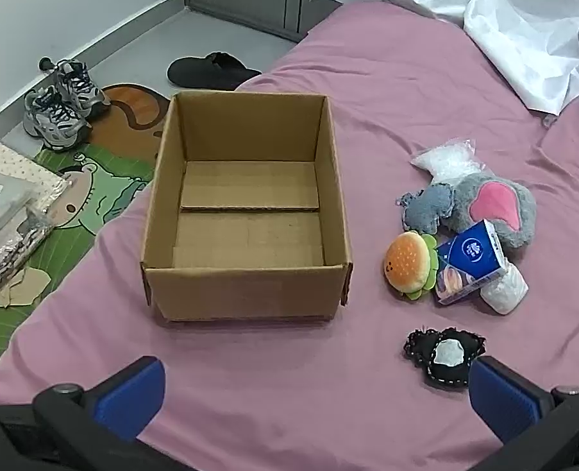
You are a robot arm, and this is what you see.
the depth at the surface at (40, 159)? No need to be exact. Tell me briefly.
The surface at (40, 159) lies at roughly 1107 millimeters from the camera.
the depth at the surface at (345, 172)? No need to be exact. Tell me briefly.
The surface at (345, 172) lies at roughly 504 millimeters from the camera.
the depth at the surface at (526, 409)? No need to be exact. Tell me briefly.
The surface at (526, 409) lies at roughly 95 millimeters from the camera.
